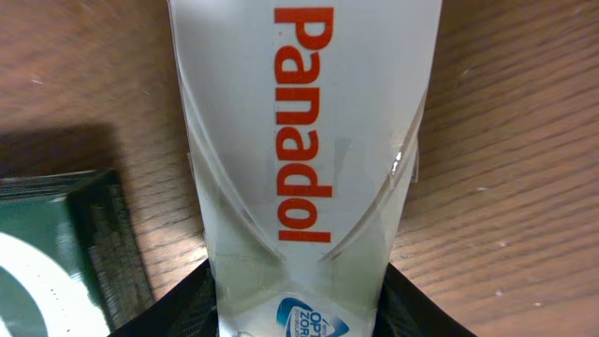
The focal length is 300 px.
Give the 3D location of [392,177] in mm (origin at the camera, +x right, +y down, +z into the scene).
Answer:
(20, 2, 65)

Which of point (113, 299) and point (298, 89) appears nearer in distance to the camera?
point (298, 89)

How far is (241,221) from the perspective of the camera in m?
0.069

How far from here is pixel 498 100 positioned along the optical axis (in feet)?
0.312

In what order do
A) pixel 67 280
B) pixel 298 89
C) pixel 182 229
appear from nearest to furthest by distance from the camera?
1. pixel 298 89
2. pixel 67 280
3. pixel 182 229

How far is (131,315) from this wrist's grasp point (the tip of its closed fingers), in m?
0.054

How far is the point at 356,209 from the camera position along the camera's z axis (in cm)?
6.6

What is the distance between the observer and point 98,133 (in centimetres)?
9.4

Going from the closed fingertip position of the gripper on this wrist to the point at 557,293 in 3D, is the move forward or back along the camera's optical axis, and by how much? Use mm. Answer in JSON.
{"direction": "forward", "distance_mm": 25}

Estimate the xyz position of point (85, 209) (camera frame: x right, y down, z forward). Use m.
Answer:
(-0.057, 0.011, 0.082)

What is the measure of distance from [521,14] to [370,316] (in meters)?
0.096

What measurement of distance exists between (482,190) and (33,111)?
0.147 metres

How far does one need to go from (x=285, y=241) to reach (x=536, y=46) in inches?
3.71

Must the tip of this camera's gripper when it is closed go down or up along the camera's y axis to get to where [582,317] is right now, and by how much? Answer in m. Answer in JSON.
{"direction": "down", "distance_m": 0.027}

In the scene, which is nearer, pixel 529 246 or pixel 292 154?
pixel 292 154

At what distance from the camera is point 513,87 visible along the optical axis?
0.309 feet

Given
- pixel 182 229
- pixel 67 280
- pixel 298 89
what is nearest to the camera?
pixel 298 89

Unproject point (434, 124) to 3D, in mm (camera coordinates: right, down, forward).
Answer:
(44, -14, 97)

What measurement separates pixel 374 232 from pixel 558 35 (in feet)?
0.275

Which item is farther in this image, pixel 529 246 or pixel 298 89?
pixel 529 246

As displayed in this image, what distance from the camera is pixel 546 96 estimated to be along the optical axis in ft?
0.313

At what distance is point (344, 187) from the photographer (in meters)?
0.065

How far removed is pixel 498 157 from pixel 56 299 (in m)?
0.140

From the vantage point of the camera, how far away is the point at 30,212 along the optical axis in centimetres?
7.6

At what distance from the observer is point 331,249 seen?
69 millimetres

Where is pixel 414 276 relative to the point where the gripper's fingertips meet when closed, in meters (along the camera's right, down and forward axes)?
(0.045, 0.007, 0.020)
